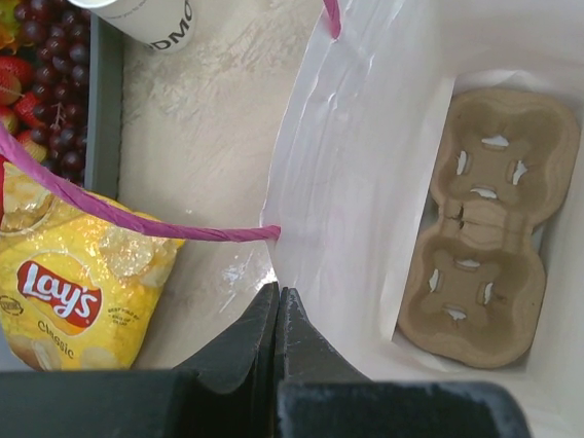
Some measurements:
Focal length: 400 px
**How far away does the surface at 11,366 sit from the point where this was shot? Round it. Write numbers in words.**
Forty-five centimetres.

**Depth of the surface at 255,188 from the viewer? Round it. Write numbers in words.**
Forty centimetres.

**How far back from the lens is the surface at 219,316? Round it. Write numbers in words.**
Forty centimetres.

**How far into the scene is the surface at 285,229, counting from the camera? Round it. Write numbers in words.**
Sixteen centimetres.

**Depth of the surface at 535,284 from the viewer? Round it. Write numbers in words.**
Twenty-six centimetres.

